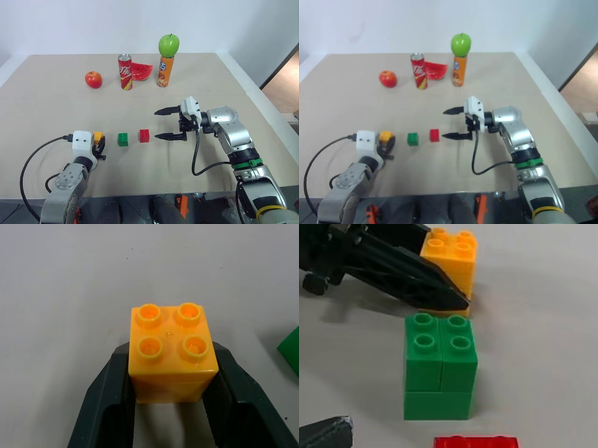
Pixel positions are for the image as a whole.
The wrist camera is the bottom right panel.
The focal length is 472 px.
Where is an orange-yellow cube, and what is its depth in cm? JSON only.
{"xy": [450, 255], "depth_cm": 27.2}
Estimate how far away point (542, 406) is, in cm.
23.9
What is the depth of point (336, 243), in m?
0.245
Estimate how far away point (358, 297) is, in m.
0.281
